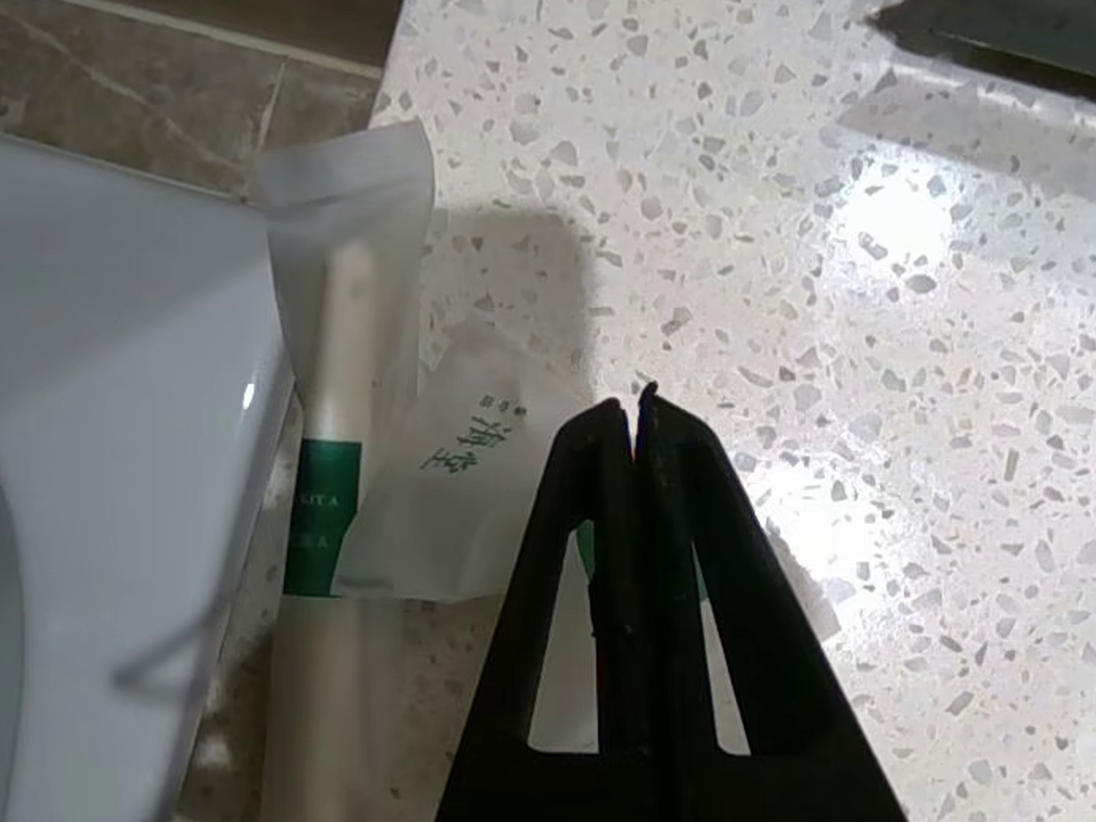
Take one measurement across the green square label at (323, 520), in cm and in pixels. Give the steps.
Physical size ≈ 2.8 cm
Edge pixels: (315, 596), (332, 440)
Size in pixels = sqrt((332 - 315)^2 + (596 - 440)^2) = 157 px
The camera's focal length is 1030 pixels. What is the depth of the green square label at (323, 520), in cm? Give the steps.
Depth = focal length * physical size / size in pixels = 1030 * 2.8 / 157 = 18.4 cm
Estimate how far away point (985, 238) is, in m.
0.201
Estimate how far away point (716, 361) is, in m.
0.205
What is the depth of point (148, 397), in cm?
45.0
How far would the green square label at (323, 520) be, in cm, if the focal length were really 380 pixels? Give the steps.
Depth = focal length * physical size / size in pixels = 380 * 2.8 / 157 = 6.8 cm
